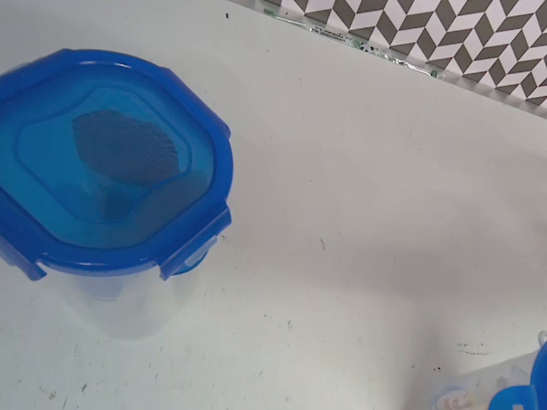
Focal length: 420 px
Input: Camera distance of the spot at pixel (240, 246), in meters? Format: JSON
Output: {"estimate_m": 0.329}
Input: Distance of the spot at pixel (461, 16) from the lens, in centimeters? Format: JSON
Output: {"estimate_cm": 43.4}
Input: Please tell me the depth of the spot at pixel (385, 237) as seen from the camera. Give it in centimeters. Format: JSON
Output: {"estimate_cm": 36.2}
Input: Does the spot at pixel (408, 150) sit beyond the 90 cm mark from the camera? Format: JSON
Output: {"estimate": false}
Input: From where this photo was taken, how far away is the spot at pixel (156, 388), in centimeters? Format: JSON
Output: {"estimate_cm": 27.7}
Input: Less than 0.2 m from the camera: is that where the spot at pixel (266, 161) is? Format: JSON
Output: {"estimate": false}
